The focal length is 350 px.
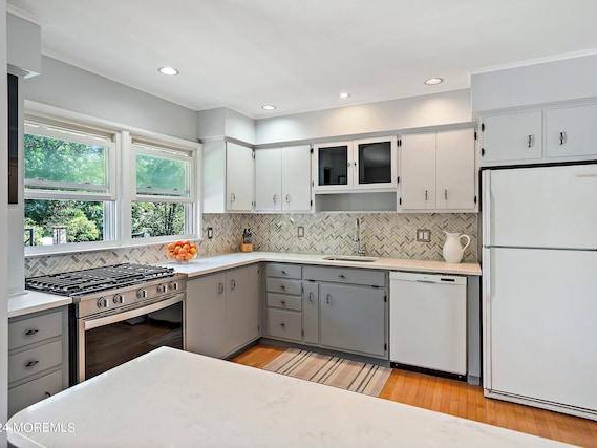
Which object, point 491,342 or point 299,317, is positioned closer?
point 491,342

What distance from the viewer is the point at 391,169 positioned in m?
3.40

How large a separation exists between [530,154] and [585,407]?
5.92 ft

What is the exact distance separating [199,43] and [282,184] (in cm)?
188

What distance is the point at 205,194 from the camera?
382cm

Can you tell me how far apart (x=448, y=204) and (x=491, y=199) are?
579 mm

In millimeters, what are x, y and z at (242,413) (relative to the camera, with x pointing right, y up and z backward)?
(-120, -413, -763)

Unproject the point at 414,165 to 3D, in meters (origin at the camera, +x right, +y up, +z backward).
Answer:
(1.11, 0.56, -3.30)

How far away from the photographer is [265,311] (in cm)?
375

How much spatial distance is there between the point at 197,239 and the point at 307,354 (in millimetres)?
1664

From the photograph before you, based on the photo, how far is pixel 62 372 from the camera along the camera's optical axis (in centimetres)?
205

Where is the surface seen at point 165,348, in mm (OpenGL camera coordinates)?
(-431, -404, -1143)

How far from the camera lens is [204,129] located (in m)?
3.76

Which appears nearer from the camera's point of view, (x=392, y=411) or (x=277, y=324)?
(x=392, y=411)

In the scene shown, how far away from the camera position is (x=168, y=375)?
95 centimetres

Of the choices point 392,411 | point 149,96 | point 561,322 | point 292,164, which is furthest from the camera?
point 292,164

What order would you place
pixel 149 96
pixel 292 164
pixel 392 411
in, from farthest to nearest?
pixel 292 164, pixel 149 96, pixel 392 411

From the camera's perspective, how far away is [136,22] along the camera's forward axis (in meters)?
2.07

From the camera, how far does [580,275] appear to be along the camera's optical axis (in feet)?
7.68

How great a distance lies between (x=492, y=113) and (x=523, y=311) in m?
1.52

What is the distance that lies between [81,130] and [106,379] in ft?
7.97

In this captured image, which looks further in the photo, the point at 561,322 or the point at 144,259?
the point at 144,259

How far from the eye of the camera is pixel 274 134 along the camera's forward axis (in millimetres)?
3980
